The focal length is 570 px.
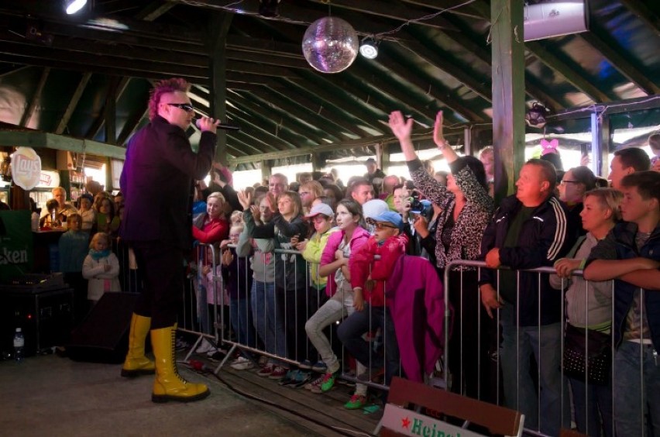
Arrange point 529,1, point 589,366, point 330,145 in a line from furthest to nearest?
point 330,145 → point 529,1 → point 589,366

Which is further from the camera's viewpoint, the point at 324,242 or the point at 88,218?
the point at 88,218

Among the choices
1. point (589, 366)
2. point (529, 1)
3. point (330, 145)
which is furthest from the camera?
point (330, 145)

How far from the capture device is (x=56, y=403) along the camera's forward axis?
4367mm

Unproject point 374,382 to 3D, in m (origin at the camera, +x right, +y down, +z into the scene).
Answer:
(0.35, 1.30, 4.55)

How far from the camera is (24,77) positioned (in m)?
14.5

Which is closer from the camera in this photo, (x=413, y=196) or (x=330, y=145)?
(x=413, y=196)

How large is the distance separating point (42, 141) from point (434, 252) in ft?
26.0

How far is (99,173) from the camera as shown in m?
17.2

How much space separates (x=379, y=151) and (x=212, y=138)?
10423 mm

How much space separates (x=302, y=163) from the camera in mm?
17312

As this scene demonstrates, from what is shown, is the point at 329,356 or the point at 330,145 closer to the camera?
the point at 329,356

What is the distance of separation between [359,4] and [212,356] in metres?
5.33

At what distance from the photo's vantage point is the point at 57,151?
15750mm

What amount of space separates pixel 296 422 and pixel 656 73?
824 cm

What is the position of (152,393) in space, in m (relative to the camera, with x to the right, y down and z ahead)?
(-1.33, 1.31, 4.31)

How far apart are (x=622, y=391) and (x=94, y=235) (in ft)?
19.4

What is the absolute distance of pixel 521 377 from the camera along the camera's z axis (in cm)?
370

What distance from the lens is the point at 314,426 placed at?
4.05 meters

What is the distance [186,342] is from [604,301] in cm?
468

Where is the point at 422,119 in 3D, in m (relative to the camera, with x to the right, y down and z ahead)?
(2.05, -2.18, 12.68)

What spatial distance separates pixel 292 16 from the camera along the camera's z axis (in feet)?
28.4

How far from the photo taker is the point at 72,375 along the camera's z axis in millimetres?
5117
